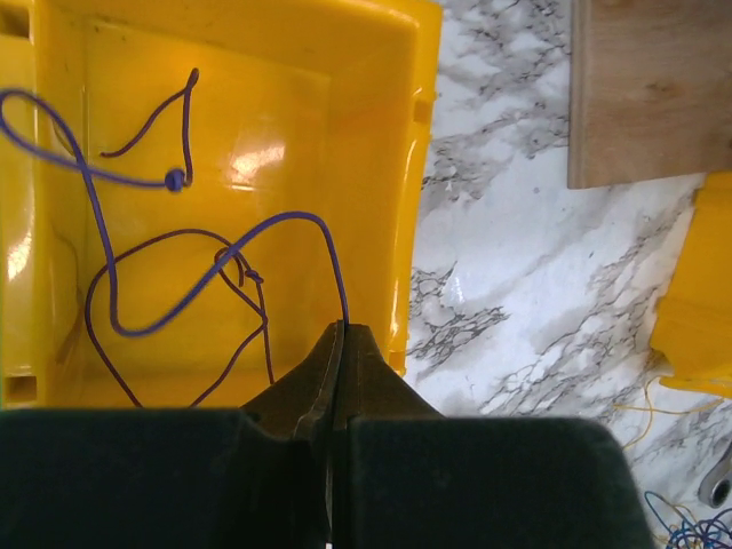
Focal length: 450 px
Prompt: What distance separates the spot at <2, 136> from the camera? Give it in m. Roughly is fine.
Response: 0.10 metres

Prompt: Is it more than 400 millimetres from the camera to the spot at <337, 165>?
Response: Nope

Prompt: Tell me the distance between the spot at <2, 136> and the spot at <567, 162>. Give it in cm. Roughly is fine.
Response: 28 centimetres

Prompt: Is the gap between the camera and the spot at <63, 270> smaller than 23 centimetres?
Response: Yep

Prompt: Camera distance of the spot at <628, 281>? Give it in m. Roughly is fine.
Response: 0.34 metres

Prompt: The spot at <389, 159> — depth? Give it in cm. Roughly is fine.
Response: 16 centimetres

